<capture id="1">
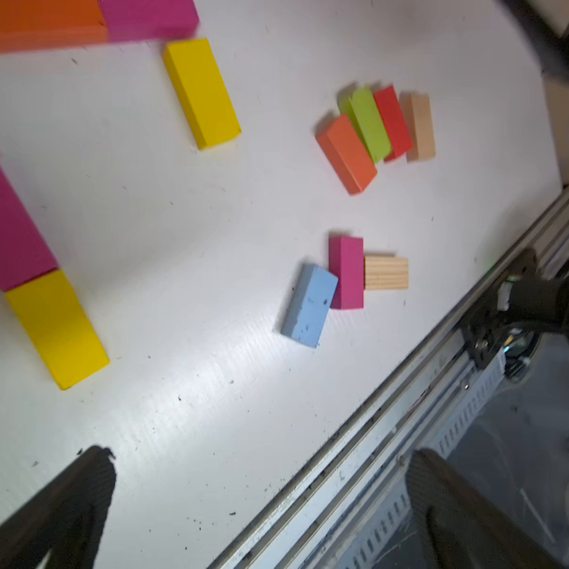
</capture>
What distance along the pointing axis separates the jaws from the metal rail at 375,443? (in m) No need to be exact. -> Around 0.15 metres
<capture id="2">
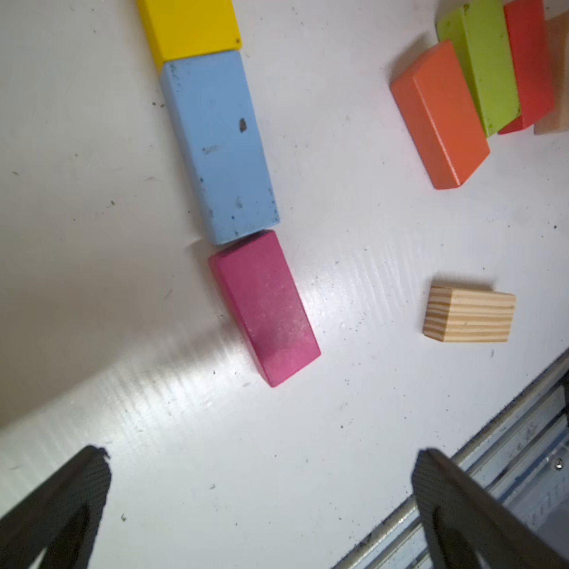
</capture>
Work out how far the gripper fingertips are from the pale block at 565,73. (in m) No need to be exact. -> Around 0.26 metres
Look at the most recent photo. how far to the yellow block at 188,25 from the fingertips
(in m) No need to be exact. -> Around 0.13 metres
